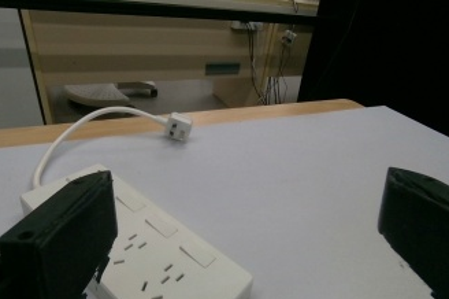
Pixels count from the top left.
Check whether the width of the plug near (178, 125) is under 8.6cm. Yes
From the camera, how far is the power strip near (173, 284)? Approximately 22.1cm
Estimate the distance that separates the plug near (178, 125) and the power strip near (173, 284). Approximately 25.2cm
